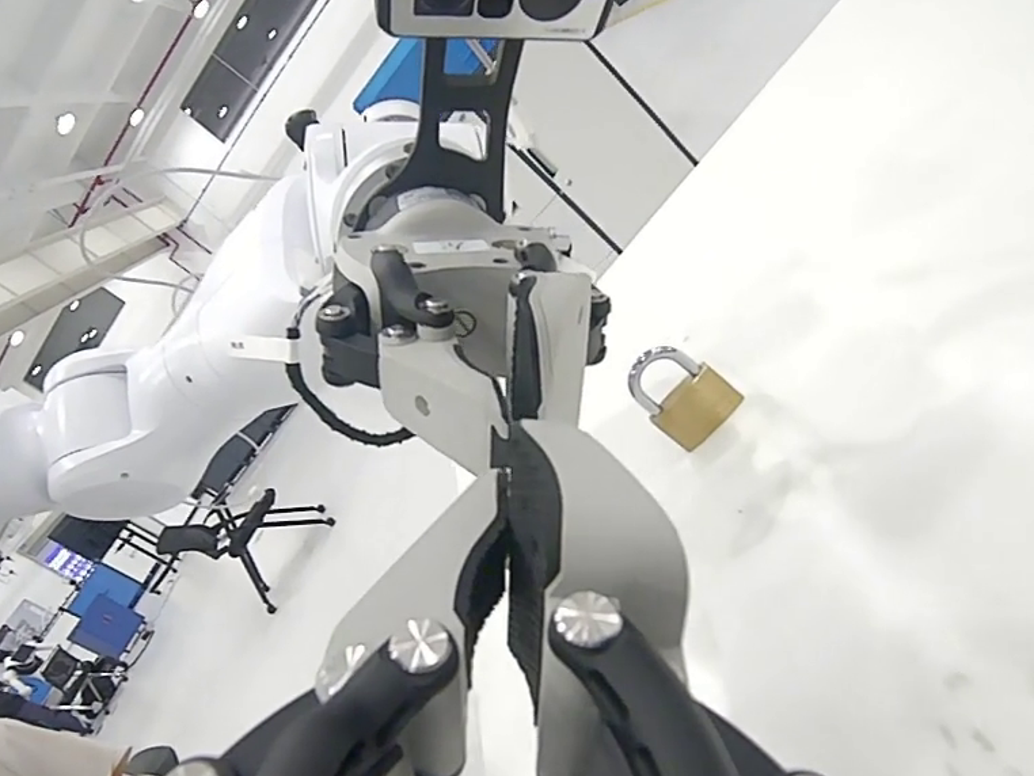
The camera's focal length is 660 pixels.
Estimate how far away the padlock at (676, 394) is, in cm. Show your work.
Actual size ≈ 4.2 cm
Edge pixels: (651, 420), (706, 365)
Size in the image = sqrt((706 - 651)^2 + (420 - 365)^2) = 78 px
Distance = focal length * actual size / size in the image = 660 * 4.2 / 78 = 35.5 cm
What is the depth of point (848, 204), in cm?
38.3
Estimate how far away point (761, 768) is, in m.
0.075
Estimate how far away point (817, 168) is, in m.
0.431
